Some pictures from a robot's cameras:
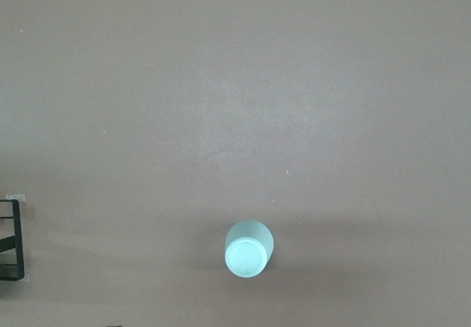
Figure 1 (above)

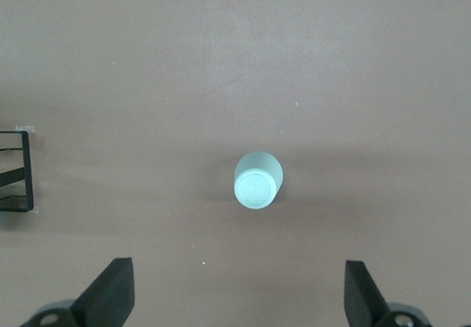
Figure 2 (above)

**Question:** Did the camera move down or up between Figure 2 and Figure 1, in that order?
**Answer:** Up.

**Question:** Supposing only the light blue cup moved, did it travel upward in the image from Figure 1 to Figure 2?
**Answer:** Yes.

